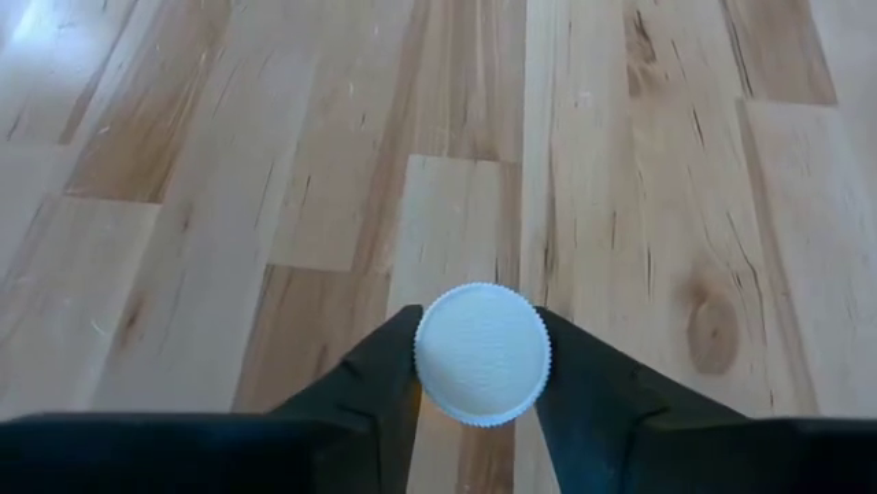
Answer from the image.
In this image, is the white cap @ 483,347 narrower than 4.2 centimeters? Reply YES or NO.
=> YES
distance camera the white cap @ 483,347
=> The camera is 8.5 centimeters from the white cap @ 483,347.
